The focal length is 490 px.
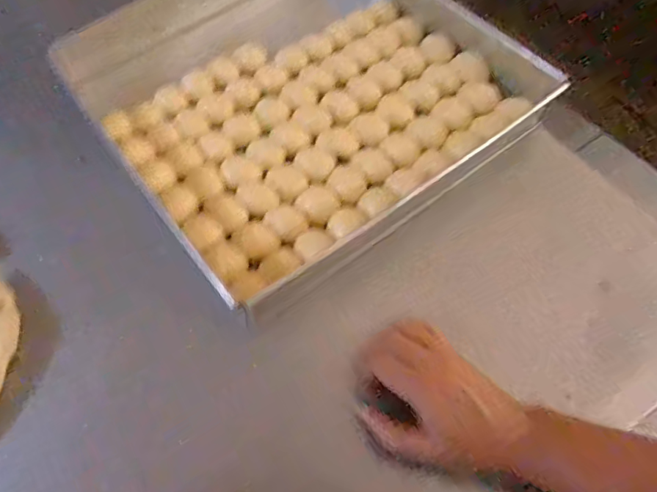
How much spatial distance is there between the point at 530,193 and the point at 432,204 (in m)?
0.09

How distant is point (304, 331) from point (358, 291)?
0.206 ft

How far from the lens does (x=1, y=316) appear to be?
0.42 meters

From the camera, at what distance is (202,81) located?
0.56 m

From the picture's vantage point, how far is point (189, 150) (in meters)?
0.51

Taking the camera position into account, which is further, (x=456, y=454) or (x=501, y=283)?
(x=501, y=283)

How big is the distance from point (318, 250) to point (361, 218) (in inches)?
2.18

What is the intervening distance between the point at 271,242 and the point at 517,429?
9.60 inches

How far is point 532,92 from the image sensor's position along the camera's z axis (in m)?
0.56

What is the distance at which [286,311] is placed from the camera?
453 mm

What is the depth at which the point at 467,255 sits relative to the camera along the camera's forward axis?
49.1 centimetres

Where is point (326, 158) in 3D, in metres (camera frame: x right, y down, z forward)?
(-0.003, -0.093, 0.520)

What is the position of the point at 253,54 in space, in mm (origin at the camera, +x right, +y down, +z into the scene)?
(-93, -238, 590)

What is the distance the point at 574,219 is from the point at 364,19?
34.4 centimetres

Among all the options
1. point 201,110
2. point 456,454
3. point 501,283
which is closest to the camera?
point 456,454

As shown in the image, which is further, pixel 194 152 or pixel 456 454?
pixel 194 152

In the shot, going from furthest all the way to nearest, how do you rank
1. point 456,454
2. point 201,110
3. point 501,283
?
point 201,110, point 501,283, point 456,454

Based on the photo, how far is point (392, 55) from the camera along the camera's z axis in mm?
598

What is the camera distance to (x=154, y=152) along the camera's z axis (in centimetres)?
50.4

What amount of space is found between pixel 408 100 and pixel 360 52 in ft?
0.31

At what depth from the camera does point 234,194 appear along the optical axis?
19.32 inches

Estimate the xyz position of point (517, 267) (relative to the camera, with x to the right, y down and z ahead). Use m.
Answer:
(0.175, 0.018, 0.492)
